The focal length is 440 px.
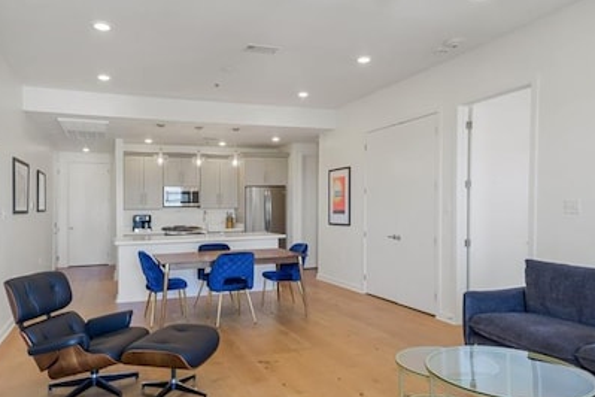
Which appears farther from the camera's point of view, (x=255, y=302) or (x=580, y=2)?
(x=255, y=302)

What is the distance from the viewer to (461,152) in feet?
15.7

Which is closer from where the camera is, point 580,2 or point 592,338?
point 592,338

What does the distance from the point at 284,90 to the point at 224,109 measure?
1.05 meters

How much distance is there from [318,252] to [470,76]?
163 inches

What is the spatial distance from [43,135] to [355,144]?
16.3 ft

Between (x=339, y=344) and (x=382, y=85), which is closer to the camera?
(x=339, y=344)

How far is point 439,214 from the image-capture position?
5008 millimetres

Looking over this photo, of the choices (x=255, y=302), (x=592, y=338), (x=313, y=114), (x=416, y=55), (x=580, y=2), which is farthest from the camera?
(x=313, y=114)

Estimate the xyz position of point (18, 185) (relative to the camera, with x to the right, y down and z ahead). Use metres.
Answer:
(-3.25, -0.15, 4.91)

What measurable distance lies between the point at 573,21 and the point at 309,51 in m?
2.24

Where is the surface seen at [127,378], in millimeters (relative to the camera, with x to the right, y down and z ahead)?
(-1273, 1343, 3166)

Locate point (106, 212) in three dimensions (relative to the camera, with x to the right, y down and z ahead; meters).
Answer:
(-4.25, 0.32, 9.46)

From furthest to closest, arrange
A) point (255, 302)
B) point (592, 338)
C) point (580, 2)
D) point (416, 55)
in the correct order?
point (255, 302), point (416, 55), point (580, 2), point (592, 338)

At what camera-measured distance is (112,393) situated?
284 centimetres

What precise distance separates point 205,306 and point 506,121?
13.8 ft

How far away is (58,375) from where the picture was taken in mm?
2617

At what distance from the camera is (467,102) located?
466 centimetres

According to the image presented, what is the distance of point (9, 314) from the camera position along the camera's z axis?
4.44 m

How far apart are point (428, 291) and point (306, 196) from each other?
409 cm

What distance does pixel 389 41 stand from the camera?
4.23m

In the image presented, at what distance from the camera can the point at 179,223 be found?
9.04 m

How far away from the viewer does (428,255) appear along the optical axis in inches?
204
